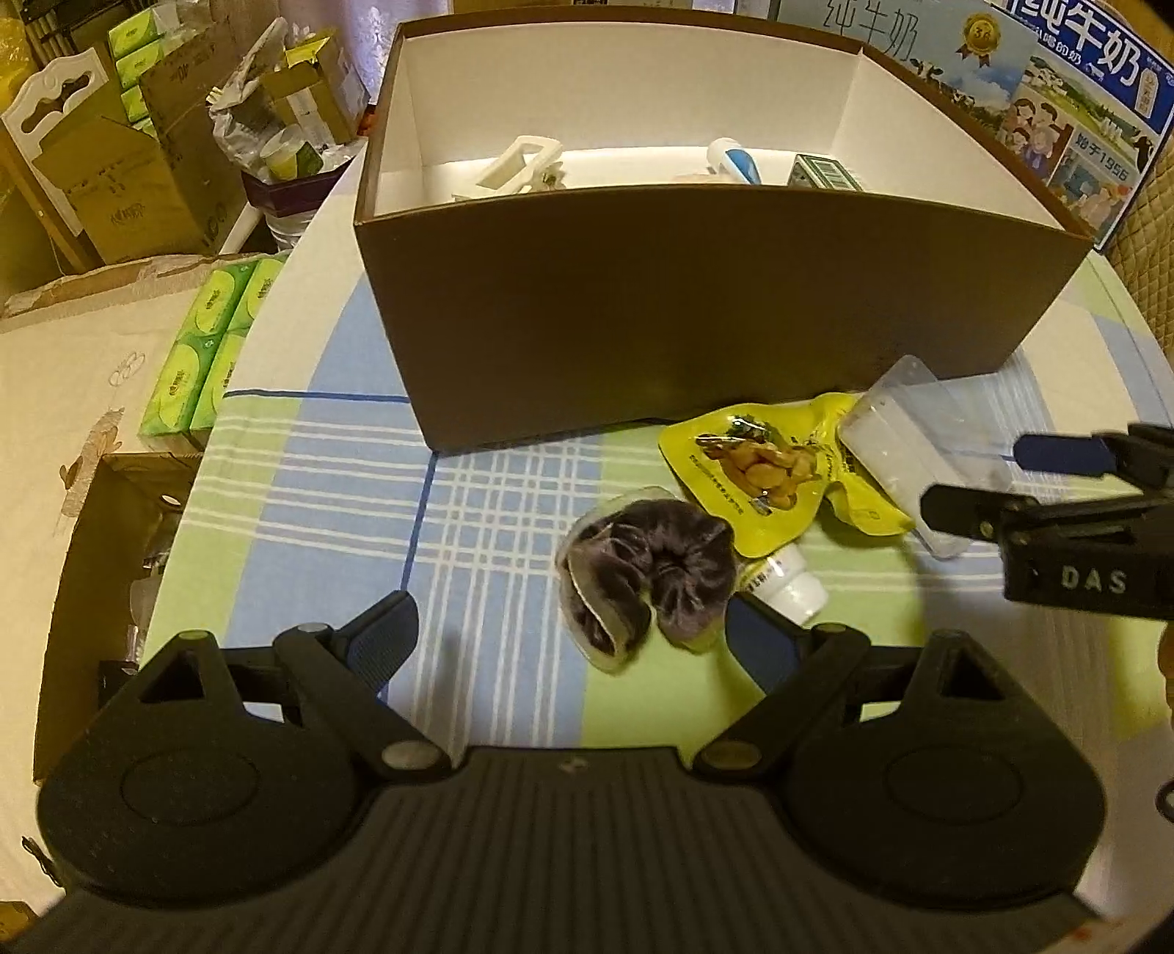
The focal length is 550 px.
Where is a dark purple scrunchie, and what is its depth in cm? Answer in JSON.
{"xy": [650, 577], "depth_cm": 18.4}
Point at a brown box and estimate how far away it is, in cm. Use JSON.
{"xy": [698, 307], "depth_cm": 17.9}
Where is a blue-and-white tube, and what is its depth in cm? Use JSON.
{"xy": [734, 161], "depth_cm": 30.7}
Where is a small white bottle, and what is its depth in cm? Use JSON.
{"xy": [792, 588], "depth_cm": 18.0}
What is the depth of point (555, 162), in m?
0.30
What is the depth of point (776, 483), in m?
0.20
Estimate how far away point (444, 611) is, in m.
0.20
